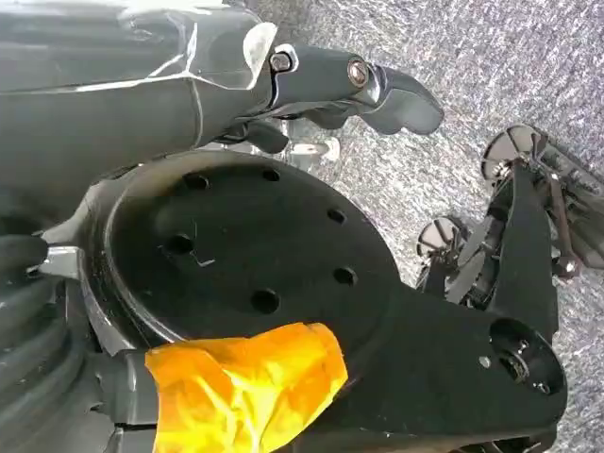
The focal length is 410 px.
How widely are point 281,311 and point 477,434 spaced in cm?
10.9

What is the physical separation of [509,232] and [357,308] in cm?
22.3

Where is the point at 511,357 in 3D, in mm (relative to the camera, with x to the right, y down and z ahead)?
(118, 74, 219)

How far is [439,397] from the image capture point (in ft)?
0.55

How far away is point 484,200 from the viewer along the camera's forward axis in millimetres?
540

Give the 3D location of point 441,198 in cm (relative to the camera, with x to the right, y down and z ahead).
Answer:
(20.9, -4.2, 59.1)

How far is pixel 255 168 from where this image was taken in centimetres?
16.5

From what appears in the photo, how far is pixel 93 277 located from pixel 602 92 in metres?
0.52

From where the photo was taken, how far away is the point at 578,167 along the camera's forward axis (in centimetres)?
43.5

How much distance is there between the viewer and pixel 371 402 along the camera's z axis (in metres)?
0.15

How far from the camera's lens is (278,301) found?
0.12 metres

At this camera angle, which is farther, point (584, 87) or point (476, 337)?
point (584, 87)

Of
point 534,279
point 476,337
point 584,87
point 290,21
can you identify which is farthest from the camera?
point 290,21

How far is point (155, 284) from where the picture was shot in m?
0.12

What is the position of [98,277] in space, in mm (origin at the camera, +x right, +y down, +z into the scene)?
(-57, 15, 119)

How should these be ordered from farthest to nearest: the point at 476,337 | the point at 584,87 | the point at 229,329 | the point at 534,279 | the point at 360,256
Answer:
1. the point at 584,87
2. the point at 534,279
3. the point at 476,337
4. the point at 360,256
5. the point at 229,329

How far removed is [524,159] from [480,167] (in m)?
0.07

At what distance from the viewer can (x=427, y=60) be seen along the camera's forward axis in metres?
0.57

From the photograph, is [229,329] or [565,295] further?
[565,295]

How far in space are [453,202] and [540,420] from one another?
1.409 ft

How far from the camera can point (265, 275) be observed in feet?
0.42

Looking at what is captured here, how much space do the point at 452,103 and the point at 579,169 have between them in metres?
0.19

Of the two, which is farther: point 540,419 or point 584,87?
point 584,87
